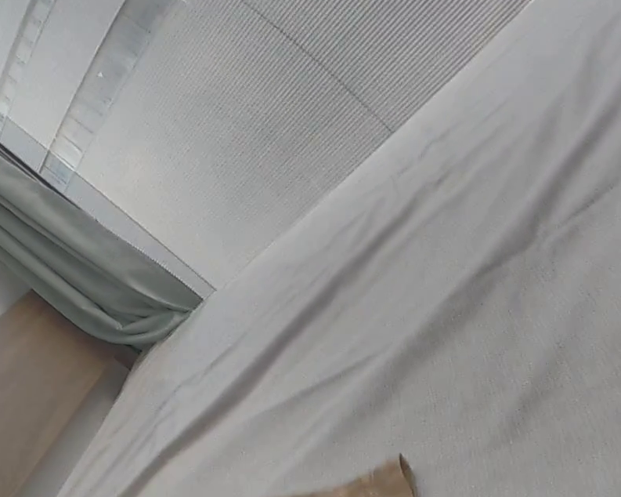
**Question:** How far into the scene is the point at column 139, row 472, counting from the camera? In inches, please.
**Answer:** Its depth is about 20.9 inches.

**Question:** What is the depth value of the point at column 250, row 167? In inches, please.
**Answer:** It's 45.9 inches away.

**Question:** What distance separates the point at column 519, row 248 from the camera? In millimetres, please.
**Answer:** It's about 330 millimetres away.

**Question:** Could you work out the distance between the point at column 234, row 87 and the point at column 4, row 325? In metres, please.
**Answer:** The distance is about 1.008 metres.

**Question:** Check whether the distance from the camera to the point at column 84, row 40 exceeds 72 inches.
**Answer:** No.

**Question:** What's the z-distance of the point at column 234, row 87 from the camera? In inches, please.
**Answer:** Somewhere near 42.4 inches.

